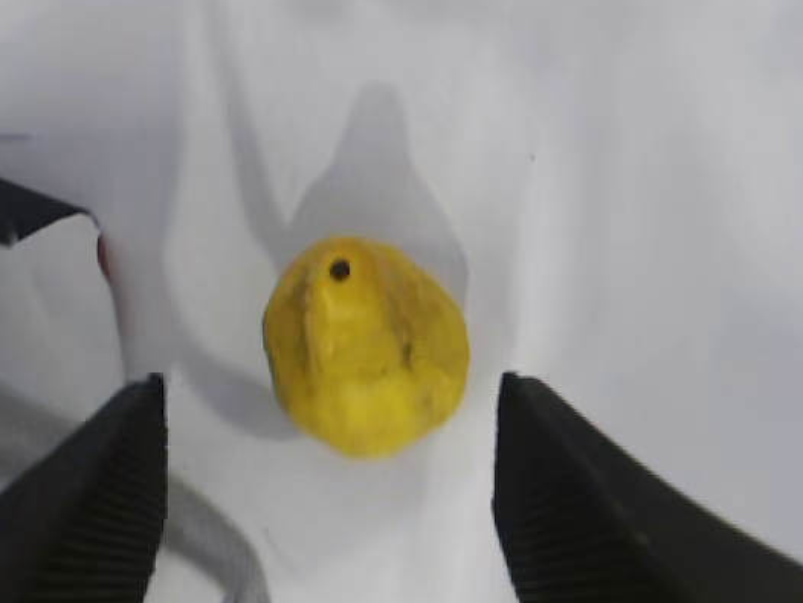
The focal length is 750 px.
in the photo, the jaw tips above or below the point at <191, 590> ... above
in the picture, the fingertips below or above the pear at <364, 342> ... below
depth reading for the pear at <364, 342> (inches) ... 8.4
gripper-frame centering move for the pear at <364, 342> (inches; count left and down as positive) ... -0.5, 1.3
